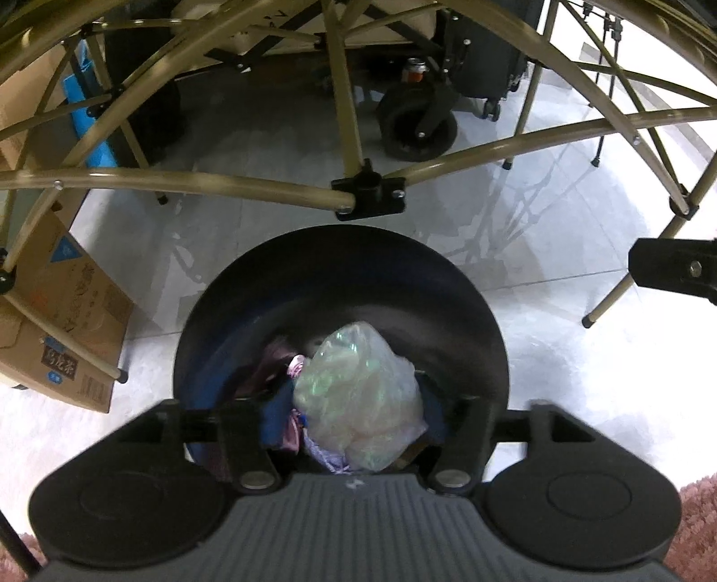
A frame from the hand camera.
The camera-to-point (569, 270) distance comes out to 567mm.
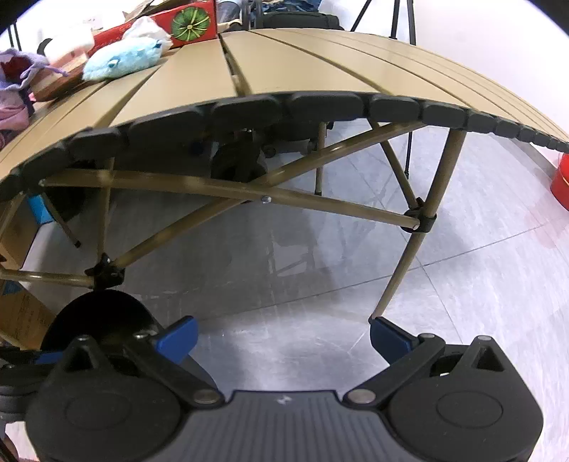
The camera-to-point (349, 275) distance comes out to 627mm.
